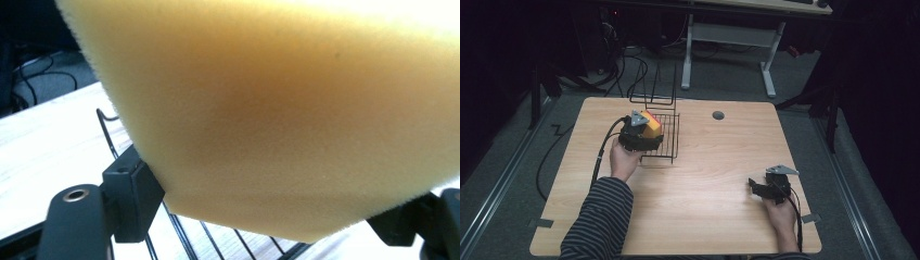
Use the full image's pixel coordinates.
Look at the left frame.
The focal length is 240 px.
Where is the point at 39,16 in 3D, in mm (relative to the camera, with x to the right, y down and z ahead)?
(-1043, -628, 1280)

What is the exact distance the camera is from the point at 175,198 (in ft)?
0.271

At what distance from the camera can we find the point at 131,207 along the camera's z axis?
2.65 inches

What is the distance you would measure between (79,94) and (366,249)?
362mm

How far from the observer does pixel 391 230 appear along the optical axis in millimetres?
74

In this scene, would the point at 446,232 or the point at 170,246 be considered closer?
the point at 446,232

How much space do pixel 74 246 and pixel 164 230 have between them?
16.8cm

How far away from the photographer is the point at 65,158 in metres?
0.249

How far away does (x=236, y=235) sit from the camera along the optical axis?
0.197 m

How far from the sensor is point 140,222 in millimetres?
69

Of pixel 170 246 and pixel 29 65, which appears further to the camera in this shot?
pixel 29 65

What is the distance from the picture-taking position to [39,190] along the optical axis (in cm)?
22.7

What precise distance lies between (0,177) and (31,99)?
1.392 metres

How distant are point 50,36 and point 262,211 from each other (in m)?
1.789

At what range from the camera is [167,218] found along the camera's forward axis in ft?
0.680

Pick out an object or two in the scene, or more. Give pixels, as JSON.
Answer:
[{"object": "yellow sponge", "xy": [282, 108]}]

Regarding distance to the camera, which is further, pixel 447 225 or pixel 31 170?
pixel 31 170

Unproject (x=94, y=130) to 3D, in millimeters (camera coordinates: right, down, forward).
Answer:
(-157, 0, 272)
